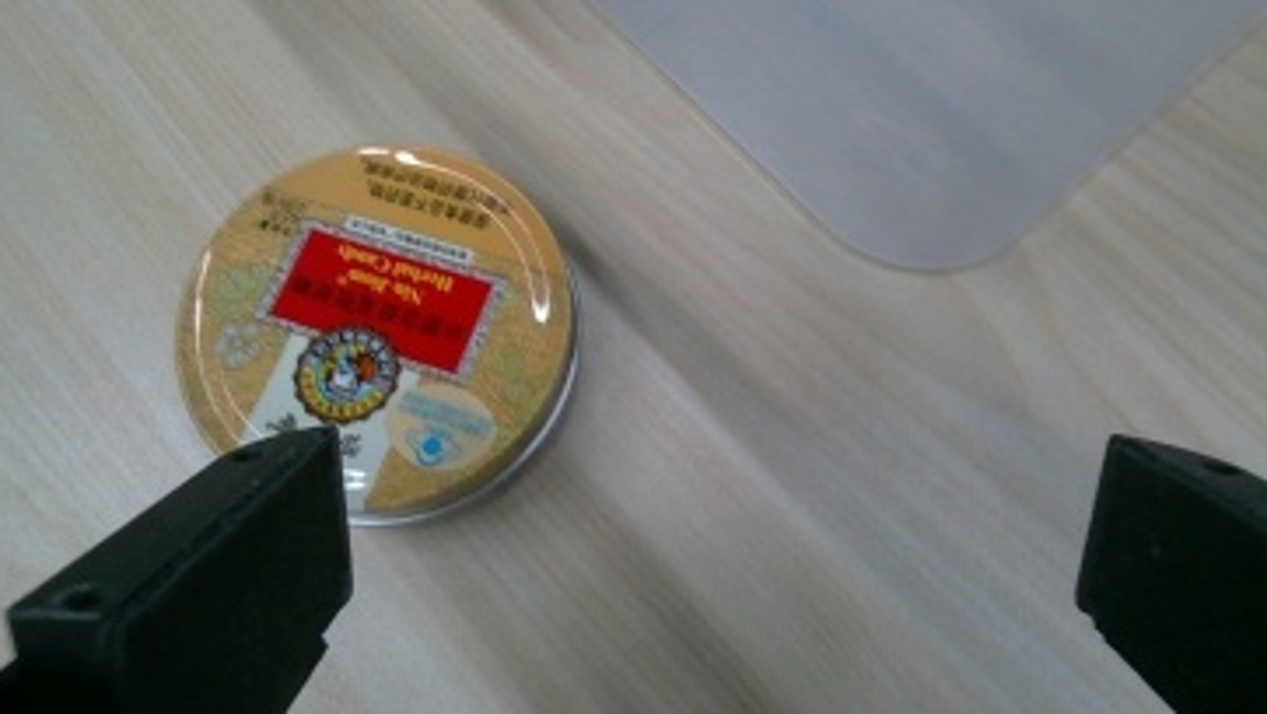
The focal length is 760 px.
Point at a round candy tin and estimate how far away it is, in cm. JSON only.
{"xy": [376, 316], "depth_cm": 13.4}
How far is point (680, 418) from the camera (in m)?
0.15
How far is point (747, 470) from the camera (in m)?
0.15
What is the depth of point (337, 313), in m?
0.13
